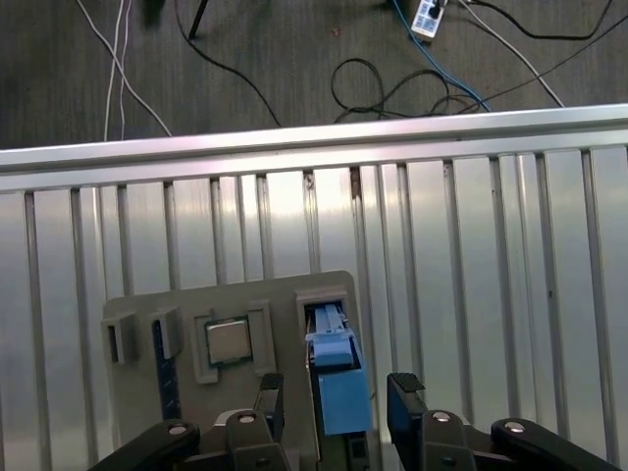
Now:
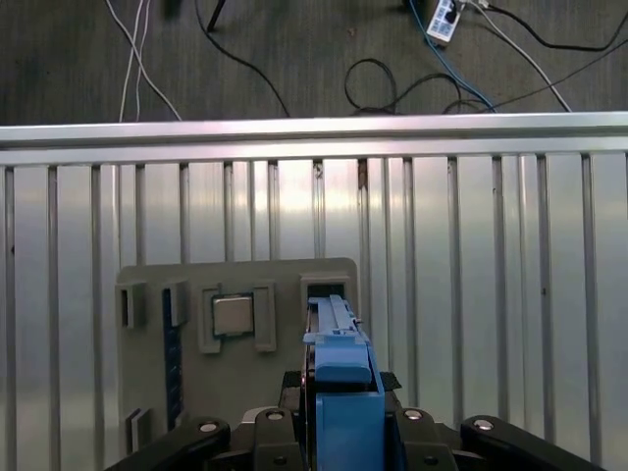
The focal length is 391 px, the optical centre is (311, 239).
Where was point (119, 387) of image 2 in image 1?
[112, 420]
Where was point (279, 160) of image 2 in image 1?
[267, 173]
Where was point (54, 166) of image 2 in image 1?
[31, 191]
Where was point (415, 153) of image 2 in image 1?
[409, 158]
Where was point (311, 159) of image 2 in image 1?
[301, 170]
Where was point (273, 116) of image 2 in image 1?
[259, 125]
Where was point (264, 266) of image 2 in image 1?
[258, 286]
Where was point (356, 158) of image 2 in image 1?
[348, 166]
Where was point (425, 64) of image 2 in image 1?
[411, 61]
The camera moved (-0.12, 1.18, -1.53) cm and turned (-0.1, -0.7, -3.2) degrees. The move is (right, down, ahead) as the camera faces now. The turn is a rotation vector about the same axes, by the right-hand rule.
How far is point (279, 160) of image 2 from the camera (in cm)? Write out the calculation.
Same point in image 1: (267, 173)
Lens distortion: small
Corrected for the turn = (267, 173) rotated by (0.1, 0.7, 3.2) degrees = (276, 170)
Parallax in y = 170 - 160 = 10 px
Pixels from centre = 170 - 239 = -69 px
Depth = (focal length · move down - pixels from centre · move ahead) / parallax = (391 · 1.18 - (-69) · (-1.53)) / 10 = (461.38 - 105.57) / 10 = 355.81 / 10 = 35.6 cm
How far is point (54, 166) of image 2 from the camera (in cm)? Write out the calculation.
Same point in image 1: (31, 191)
Lens distortion: small
Corrected for the turn = (31, 191) rotated by (0.1, 0.7, 3.2) degrees = (41, 175)
Parallax in x = 41 - 54 = -13 px
Pixels from centre = 41 - 311 = -270 px
Depth = (focal length · move right - pixels from centre · move ahead) / parallax = (391 · (-0.12) - (-270) · (-1.53)) / (-13) = (-46.92 - 413.1) / (-13) = -460.02 / (-13) = 35.4 cm
